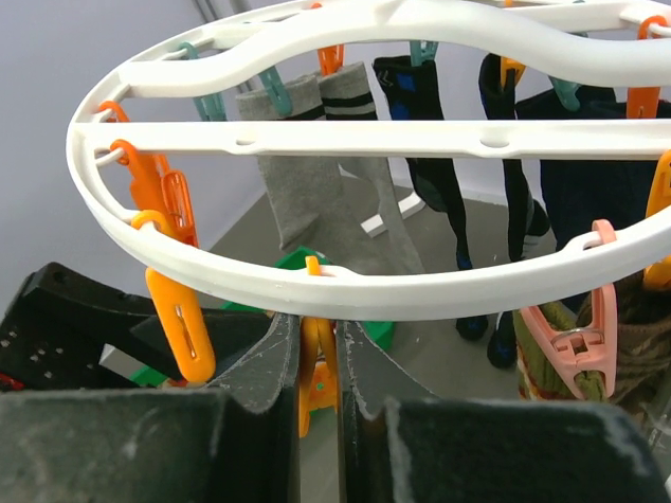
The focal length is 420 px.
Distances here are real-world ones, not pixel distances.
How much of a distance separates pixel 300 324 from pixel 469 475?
90mm

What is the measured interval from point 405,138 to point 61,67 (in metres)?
0.748

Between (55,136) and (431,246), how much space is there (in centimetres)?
67.0

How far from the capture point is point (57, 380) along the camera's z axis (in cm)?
19.8

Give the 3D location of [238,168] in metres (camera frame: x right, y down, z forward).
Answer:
(-0.240, -0.205, 1.029)

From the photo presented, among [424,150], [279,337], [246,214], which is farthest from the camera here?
[246,214]

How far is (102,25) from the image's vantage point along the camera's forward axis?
0.711m

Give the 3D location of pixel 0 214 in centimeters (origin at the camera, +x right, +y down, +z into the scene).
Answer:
(-54.8, -6.1, 66.9)

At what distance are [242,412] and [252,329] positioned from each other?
0.214 meters

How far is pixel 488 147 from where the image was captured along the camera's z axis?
16.4 centimetres

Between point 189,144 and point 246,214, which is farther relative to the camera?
point 246,214

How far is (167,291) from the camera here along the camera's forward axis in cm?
16.9

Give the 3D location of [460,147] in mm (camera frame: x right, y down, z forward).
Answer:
(51, -42, 167)

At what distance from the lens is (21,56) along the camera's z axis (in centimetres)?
63.9

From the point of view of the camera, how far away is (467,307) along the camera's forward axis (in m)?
0.122

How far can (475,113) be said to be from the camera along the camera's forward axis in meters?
0.677

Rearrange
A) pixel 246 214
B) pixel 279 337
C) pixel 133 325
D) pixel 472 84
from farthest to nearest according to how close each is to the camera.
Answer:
pixel 246 214
pixel 472 84
pixel 133 325
pixel 279 337

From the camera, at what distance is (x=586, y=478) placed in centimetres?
3.0

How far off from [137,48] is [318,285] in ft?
2.745

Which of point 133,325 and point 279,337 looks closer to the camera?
point 279,337

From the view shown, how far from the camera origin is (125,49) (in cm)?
75.0

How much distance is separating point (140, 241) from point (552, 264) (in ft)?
0.439

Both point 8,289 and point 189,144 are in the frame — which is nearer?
point 189,144
